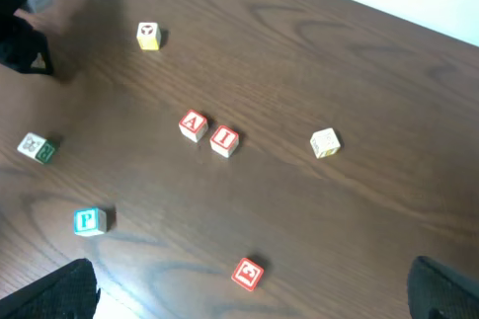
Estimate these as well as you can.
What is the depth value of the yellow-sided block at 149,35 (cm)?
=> ~51.6 cm
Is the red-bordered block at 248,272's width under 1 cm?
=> no
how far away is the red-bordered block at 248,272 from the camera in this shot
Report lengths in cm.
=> ~39.5 cm
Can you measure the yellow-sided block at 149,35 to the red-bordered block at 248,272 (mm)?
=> ~396 mm
